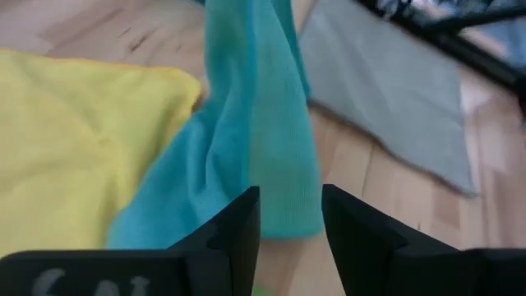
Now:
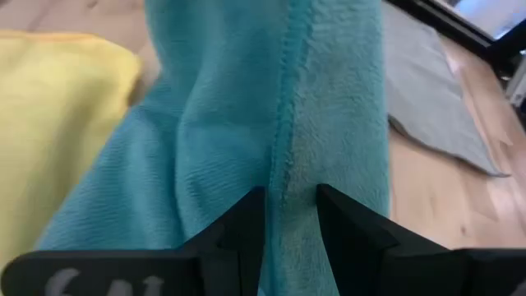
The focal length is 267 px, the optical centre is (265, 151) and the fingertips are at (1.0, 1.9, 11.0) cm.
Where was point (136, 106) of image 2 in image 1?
[196, 112]
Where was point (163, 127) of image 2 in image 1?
[208, 127]
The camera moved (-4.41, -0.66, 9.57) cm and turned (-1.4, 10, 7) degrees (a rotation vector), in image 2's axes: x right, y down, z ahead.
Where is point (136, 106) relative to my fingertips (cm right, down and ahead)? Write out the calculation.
Match in image 1: (196, 112)
Lens distortion: small, but the parallax is too slight for a reliable depth
Depth: about 14.6 cm
Right of the camera = (x - centre x) * depth / focal length = (136 - 265) * 14.6 / 267 = -7.1 cm
Down from the camera = (y - centre y) * depth / focal length = (106 - 151) * 14.6 / 267 = -2.5 cm
From the fingertips = (right, down, depth) - fingertips = (-7.1, -2.5, 14.6) - (1.0, 1.9, 11.0) = (-8.1, -4.4, 3.6) cm
Would closing now pinch that exact spot? no
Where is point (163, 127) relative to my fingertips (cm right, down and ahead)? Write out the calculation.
Match in image 1: (208, 127)
Lens distortion: small
Without the rotation = (208, 127) rotated by (1.4, -10, -7) degrees = (154, 129)
Shift in x = 154 - 163 = -9 px, too small to triangulate
Depth: about 14.1 cm
Right of the camera = (x - centre x) * depth / focal length = (163 - 265) * 14.1 / 267 = -5.4 cm
Down from the camera = (y - centre y) * depth / focal length = (127 - 151) * 14.1 / 267 = -1.3 cm
From the fingertips = (right, down, depth) - fingertips = (-5.4, -1.3, 14.1) - (1.0, 1.9, 11.0) = (-6.4, -3.2, 3.1) cm
Would closing now pinch that exact spot? no
